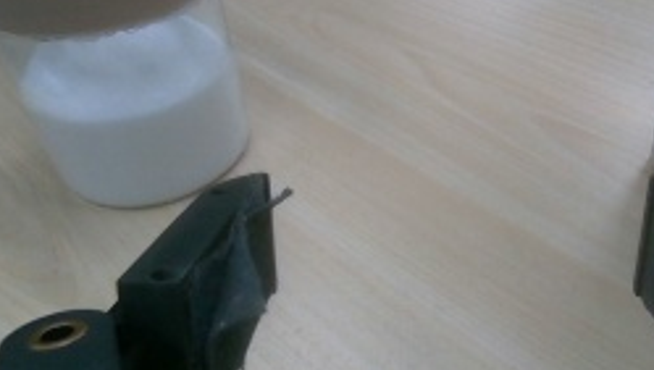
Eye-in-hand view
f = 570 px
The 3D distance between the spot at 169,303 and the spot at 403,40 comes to 26.9 cm.
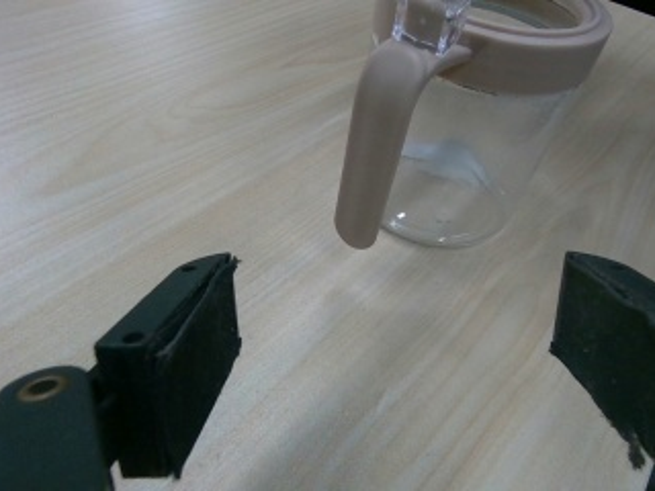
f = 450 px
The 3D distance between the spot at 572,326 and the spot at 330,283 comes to 10.1 cm.
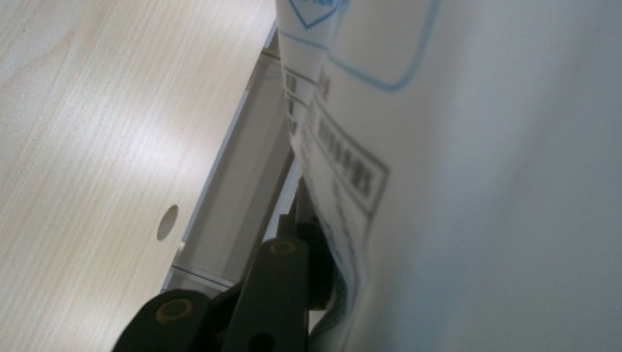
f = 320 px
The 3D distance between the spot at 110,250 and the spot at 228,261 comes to 153.0 cm.
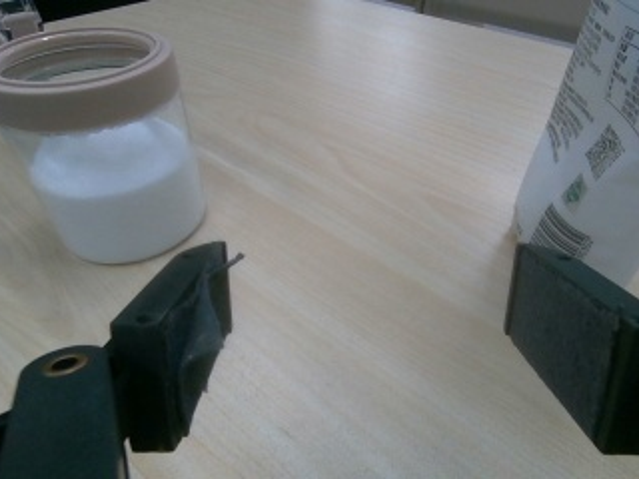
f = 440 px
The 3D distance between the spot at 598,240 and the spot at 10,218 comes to 30.1 cm.
